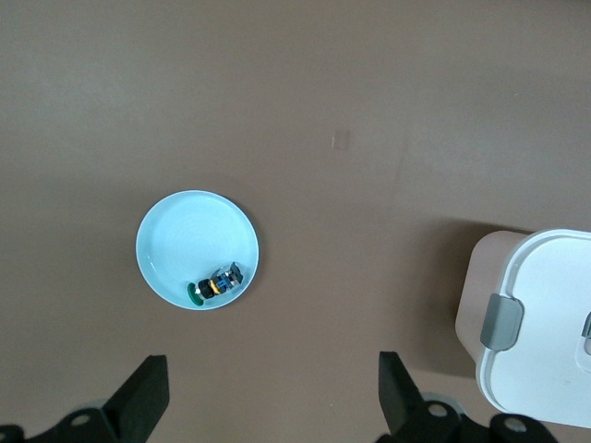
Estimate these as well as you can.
Does a 20 in opening suffice to grasp the light blue plate across its width?
Answer: Yes.
